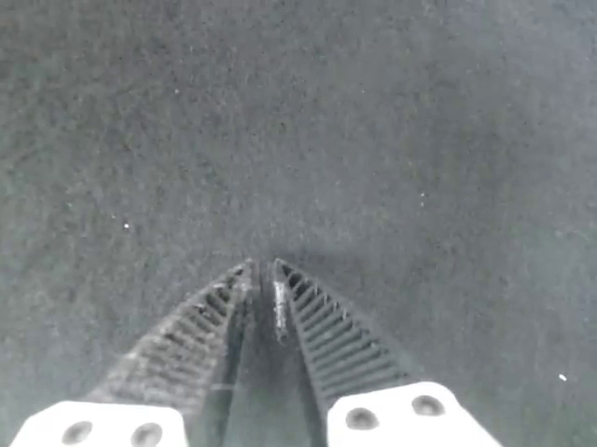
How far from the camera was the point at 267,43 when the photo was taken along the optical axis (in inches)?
5.57

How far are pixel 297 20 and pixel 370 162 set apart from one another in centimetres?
5.4

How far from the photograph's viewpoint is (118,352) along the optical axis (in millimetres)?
123

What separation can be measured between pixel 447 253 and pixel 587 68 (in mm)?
92

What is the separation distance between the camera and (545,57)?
6.21 inches

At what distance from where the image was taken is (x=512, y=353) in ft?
0.470

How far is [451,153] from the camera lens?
14.8cm

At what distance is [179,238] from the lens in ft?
0.426

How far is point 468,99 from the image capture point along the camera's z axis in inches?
5.95

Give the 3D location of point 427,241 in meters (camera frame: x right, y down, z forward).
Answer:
(0.045, 0.008, 0.143)

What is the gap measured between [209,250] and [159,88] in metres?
0.054

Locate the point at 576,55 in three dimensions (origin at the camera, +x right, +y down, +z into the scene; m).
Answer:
(0.107, -0.062, 0.160)

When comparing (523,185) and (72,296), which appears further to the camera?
(523,185)

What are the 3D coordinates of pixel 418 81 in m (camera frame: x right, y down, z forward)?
(0.044, -0.048, 0.149)

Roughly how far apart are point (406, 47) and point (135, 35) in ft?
0.298

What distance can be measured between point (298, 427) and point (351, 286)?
4.5 cm

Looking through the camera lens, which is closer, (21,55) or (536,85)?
(21,55)

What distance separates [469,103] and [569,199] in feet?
0.166

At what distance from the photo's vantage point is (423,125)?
14.7 centimetres

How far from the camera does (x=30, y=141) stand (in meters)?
0.126
